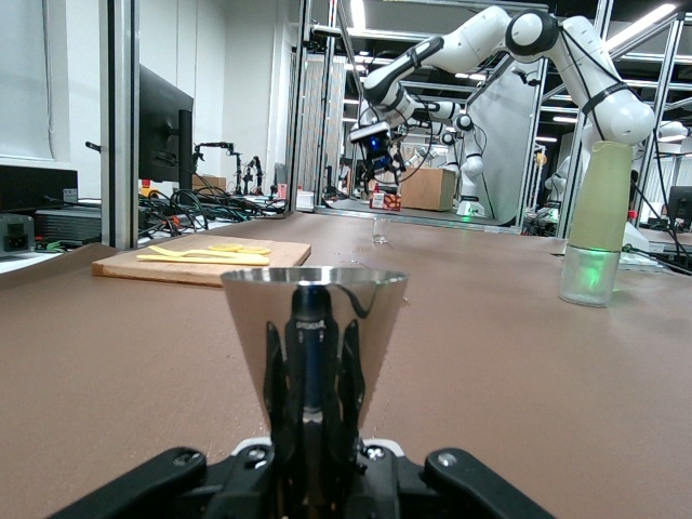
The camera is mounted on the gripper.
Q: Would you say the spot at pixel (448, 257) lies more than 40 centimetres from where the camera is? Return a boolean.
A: True
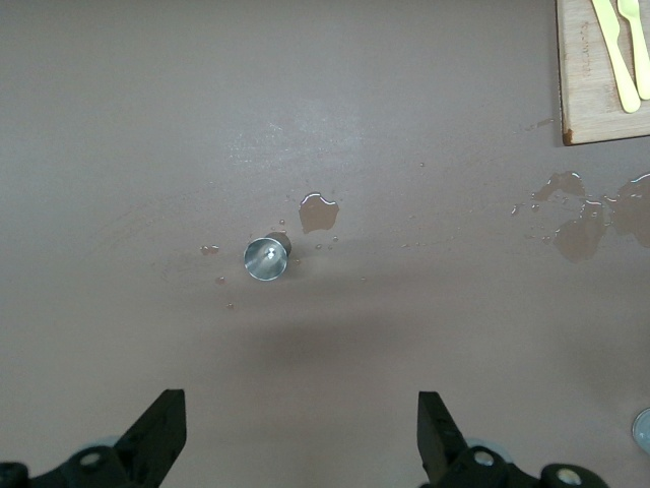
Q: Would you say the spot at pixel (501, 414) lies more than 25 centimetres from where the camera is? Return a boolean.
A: True
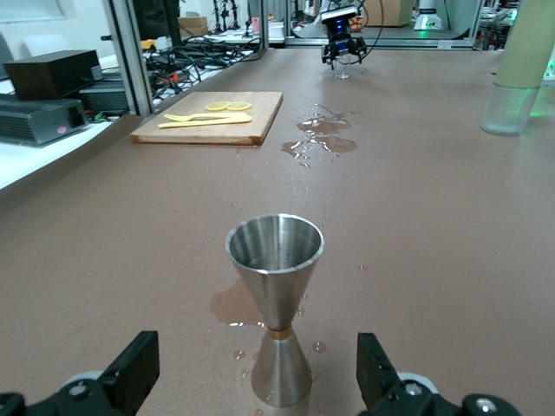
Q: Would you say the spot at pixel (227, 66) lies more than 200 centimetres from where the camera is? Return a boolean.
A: False
